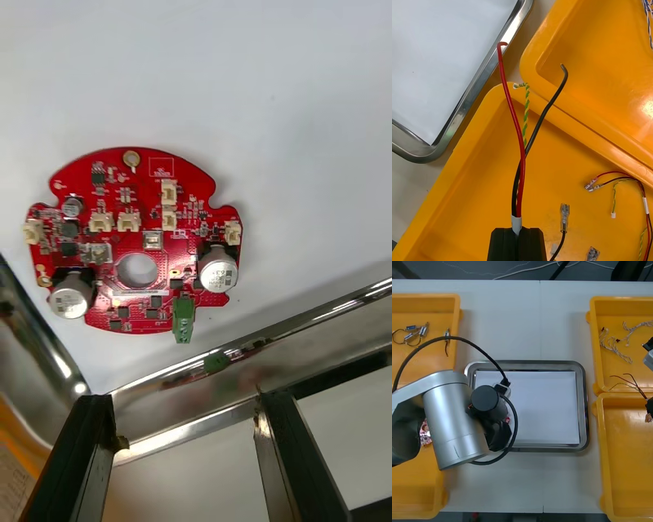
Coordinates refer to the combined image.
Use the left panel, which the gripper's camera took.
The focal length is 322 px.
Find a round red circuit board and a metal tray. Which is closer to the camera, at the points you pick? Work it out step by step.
Round red circuit board: pixel (135, 240), depth ≈ 13.7 cm
Metal tray: pixel (245, 351), depth ≈ 16.1 cm
Comparison: 13.7 < 16.1
Closer: round red circuit board
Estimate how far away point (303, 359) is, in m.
0.147
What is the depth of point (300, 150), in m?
0.139
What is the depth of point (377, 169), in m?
0.144
